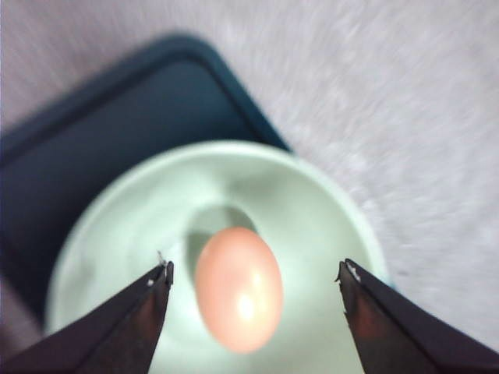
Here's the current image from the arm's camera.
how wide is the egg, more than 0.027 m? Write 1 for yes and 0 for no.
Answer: 1
